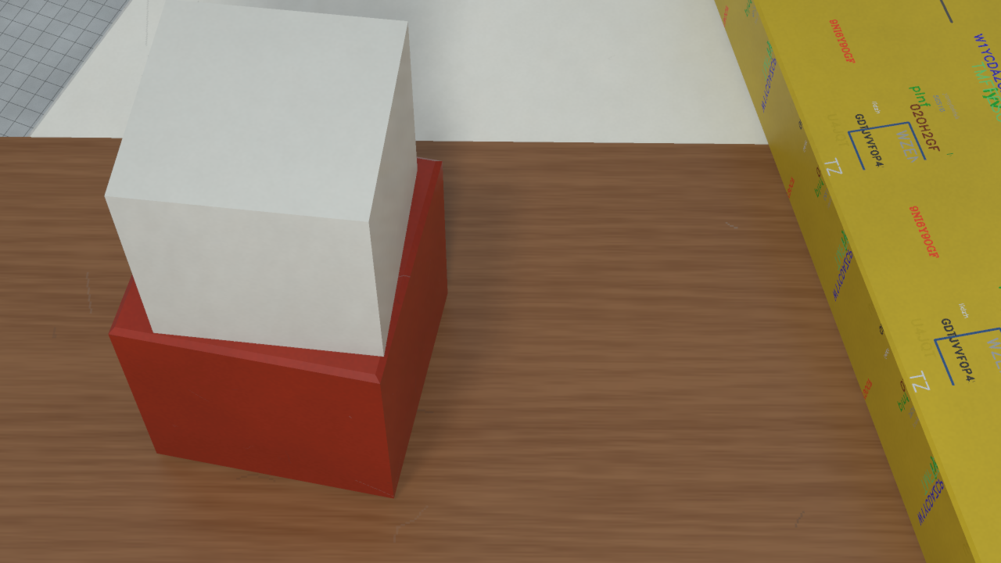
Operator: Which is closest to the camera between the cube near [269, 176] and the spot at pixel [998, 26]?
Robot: The cube near [269, 176]
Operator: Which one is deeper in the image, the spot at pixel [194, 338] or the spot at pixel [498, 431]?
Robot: The spot at pixel [498, 431]
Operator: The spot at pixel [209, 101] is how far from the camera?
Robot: Approx. 25.9 cm
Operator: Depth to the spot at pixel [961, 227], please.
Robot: Approx. 33.1 cm
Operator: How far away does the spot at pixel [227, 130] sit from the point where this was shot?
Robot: Approx. 25.5 cm
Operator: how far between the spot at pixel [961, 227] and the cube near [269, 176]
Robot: Approx. 16.0 cm
